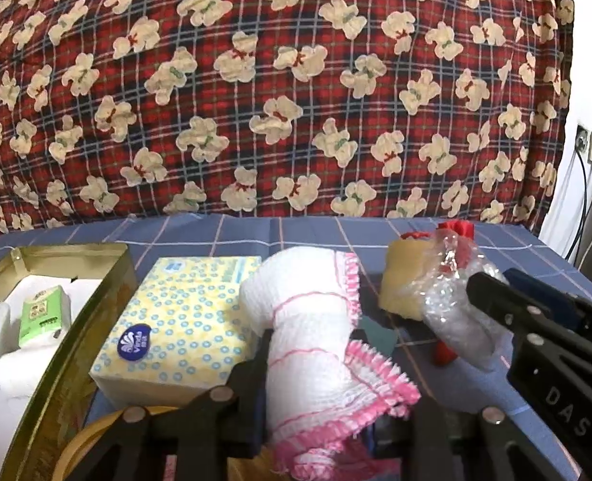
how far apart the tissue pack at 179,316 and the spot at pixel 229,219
280 mm
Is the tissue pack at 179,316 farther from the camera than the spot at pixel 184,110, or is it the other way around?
the spot at pixel 184,110
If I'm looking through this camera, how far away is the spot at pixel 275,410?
72 mm
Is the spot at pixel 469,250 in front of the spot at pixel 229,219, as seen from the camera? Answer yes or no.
yes
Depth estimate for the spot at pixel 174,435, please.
61 mm
